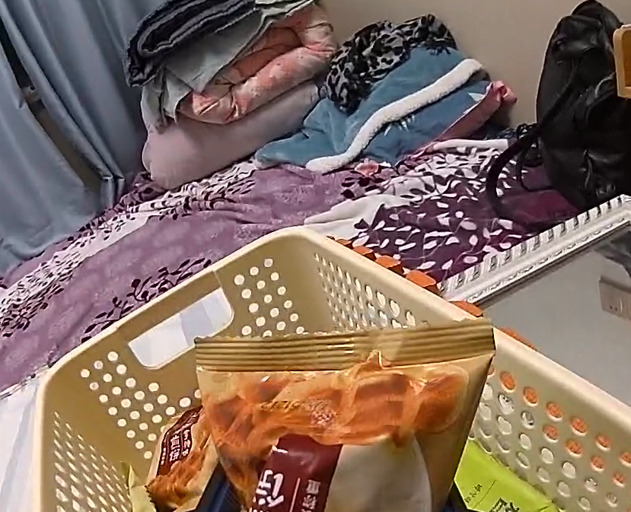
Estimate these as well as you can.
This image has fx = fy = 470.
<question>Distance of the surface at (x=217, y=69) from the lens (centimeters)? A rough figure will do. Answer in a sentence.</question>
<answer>Along the camera's viewing axis, the surface at (x=217, y=69) is 115 cm out.</answer>
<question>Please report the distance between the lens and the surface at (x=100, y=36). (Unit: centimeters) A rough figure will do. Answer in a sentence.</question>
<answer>The distance between the lens and the surface at (x=100, y=36) is 134 cm.</answer>
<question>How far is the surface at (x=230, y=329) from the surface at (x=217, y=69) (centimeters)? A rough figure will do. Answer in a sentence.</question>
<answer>Taking depth into account, the surface at (x=230, y=329) and the surface at (x=217, y=69) are 103 cm apart.</answer>
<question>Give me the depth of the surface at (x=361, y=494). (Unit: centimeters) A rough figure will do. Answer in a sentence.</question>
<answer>Looking through the camera, the surface at (x=361, y=494) is about 8 cm away.</answer>
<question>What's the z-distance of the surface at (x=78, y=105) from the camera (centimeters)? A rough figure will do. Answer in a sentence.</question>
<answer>Seen from the camera, the surface at (x=78, y=105) lies at a depth of 130 cm.</answer>
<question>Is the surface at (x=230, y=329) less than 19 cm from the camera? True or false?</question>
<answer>False</answer>
